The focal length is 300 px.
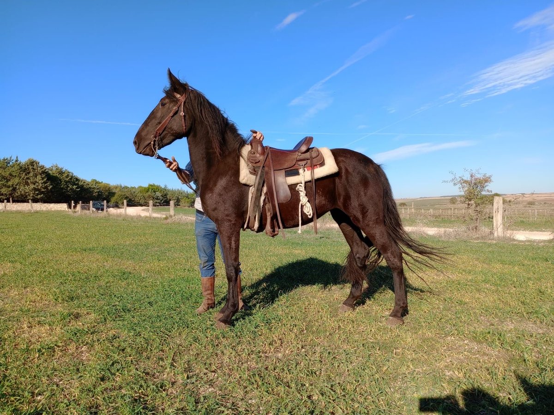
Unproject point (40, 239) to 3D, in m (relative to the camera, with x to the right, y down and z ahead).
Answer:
(-8.76, 1.19, 11.25)

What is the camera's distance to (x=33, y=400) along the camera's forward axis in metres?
2.24

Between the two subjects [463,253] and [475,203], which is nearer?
[463,253]

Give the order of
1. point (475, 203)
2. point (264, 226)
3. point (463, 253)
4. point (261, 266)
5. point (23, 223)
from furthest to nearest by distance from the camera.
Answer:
point (23, 223) → point (475, 203) → point (463, 253) → point (261, 266) → point (264, 226)

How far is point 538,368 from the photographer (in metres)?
2.67

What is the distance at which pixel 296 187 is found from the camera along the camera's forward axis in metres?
3.70

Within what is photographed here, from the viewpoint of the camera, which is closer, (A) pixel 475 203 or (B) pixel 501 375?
(B) pixel 501 375

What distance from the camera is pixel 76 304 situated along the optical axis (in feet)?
14.1

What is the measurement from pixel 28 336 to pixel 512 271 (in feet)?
26.4

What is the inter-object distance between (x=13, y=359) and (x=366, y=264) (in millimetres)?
4077

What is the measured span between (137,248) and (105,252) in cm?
102

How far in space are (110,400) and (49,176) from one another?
58.5m

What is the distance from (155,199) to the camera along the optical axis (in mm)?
67688

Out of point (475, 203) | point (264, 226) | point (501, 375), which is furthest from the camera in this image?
point (475, 203)

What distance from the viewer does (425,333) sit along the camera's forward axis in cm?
340

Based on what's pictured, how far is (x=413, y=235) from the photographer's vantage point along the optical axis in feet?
46.3

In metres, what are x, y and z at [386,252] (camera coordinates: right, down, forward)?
(1.36, 0.57, 3.79)

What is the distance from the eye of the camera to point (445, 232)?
14.5 meters

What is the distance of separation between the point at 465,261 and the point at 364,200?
5.25 meters

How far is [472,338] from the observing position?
329 cm

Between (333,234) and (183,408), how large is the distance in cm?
1351

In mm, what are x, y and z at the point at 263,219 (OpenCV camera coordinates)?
(-170, 147, 3791)
